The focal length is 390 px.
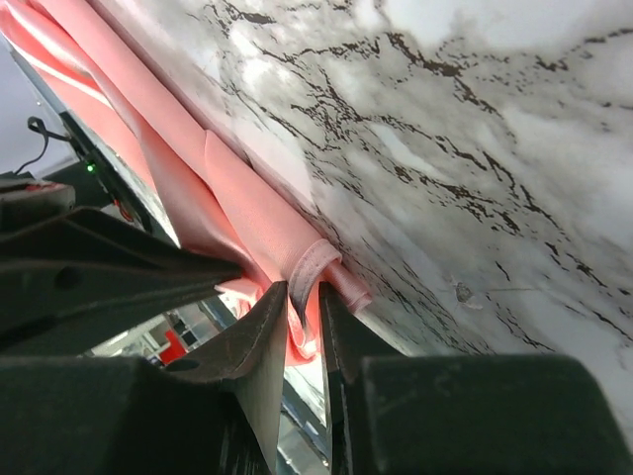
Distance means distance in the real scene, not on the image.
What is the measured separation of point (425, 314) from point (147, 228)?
0.421 metres

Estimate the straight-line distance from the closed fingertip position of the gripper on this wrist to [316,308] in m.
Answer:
0.010

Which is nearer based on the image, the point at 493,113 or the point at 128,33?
the point at 493,113

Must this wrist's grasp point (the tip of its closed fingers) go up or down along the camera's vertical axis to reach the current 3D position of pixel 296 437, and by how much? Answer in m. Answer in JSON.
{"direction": "down", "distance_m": 0.238}

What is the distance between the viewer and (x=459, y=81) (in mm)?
66

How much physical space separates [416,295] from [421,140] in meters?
0.050

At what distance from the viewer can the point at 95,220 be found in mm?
181

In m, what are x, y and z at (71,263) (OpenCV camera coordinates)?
(-0.085, 0.008, 0.133)

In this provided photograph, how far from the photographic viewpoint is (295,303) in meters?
0.144

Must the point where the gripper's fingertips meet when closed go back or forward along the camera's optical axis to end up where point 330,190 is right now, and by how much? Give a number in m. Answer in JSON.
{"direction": "back", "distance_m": 0.033}

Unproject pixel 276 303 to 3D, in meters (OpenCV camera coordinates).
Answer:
(-0.013, 0.019, 0.119)

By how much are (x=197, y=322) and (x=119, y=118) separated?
0.499 meters

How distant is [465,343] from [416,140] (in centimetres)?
6.0

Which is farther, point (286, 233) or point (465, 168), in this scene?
point (286, 233)

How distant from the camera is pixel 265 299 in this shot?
0.407 feet

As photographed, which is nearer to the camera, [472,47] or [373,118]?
[472,47]

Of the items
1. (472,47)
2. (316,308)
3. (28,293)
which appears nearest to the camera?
(472,47)

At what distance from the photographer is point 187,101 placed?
6.37 inches

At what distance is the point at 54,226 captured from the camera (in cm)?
15.6

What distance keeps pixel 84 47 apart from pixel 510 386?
0.215 m

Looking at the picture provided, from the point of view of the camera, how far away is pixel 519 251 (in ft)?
0.250

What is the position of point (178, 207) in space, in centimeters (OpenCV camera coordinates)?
(-6.9, -1.6, 19.0)

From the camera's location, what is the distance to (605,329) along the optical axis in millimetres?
71

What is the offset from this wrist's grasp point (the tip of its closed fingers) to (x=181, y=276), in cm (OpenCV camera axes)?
(-5.4, -0.3, 2.0)

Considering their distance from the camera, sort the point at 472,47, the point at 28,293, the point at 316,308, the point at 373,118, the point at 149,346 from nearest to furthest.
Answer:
the point at 472,47 → the point at 373,118 → the point at 28,293 → the point at 316,308 → the point at 149,346

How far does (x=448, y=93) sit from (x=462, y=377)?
0.053 m

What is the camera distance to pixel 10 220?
0.139 metres
